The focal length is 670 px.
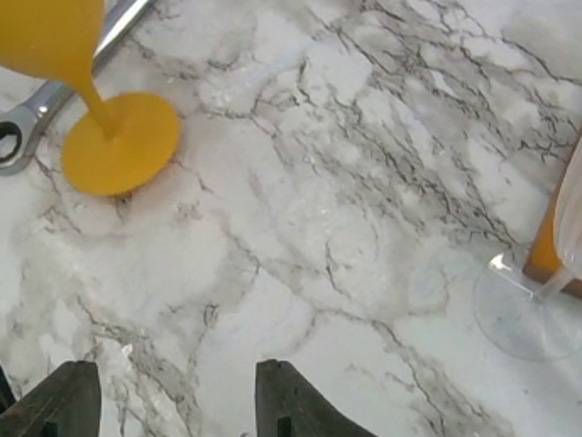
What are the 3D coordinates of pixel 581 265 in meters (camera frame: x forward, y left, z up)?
(0.230, -0.094, -0.016)

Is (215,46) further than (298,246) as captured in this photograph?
Yes

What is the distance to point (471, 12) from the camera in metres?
0.399

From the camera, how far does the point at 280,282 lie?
362 millimetres

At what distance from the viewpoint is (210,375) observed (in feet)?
1.146

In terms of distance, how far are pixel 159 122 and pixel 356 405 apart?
0.628 feet

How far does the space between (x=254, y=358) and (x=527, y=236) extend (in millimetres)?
152

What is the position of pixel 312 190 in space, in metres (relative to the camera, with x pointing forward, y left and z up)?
(0.376, -0.011, 0.015)

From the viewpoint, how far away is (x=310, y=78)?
39.9 cm

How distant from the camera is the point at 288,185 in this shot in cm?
37.9

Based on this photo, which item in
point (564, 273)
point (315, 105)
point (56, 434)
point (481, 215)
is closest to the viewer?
point (56, 434)

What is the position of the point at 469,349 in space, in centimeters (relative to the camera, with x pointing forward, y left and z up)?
(33.8, -8.8, -6.6)

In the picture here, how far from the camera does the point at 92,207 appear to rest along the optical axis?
39.1 centimetres

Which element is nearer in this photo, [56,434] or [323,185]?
[56,434]

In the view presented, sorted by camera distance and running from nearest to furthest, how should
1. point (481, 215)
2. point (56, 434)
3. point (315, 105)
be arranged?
point (56, 434) → point (481, 215) → point (315, 105)

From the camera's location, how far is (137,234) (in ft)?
1.251

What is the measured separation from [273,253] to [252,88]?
0.102 m

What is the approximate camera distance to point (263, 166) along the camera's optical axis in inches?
15.16

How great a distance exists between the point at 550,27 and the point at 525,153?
0.074 meters

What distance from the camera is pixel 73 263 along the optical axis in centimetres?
38.1

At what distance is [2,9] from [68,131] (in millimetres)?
152

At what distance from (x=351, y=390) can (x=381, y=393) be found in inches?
0.60

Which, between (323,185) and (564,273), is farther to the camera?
(323,185)
